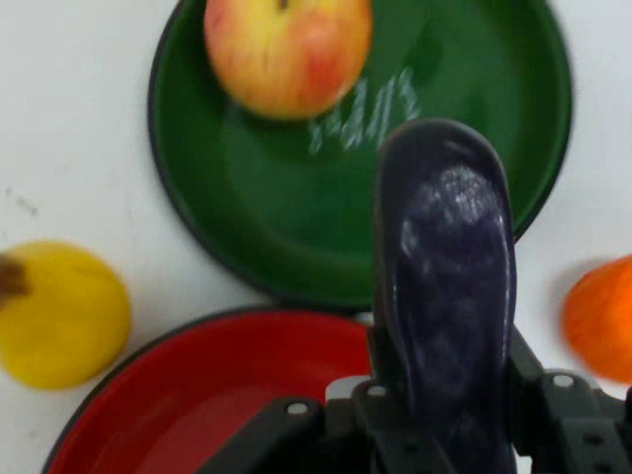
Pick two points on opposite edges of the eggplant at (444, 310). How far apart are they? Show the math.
Real size ~ 8.0 cm
Opposite edges: (444, 119), (444, 443)
Size in pixels = 443 - 119 = 324 px
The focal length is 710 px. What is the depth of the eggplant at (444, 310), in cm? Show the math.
Distance = focal length * real size / size in pixels = 710 * 8.0 / 324 = 17.5 cm
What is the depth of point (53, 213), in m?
0.40
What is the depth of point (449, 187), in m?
0.17
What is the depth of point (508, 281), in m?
0.17
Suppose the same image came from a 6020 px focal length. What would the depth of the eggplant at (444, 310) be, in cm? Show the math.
Distance = focal length * real size / size in pixels = 6020 * 8.0 / 324 = 148.6 cm
